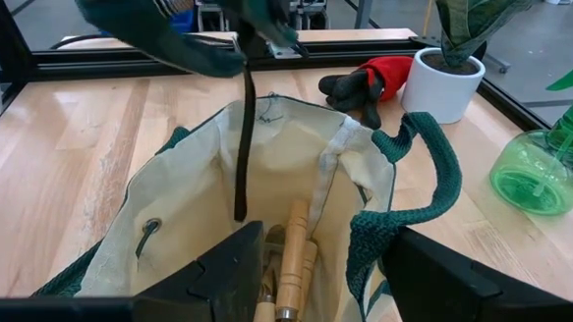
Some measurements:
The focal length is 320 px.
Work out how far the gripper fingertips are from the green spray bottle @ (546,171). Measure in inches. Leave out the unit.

13.0

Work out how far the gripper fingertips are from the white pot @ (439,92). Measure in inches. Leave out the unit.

15.8

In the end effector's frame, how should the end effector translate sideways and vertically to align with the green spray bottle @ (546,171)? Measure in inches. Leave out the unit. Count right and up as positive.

9.9, -2.0

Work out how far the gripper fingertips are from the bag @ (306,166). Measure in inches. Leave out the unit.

3.3

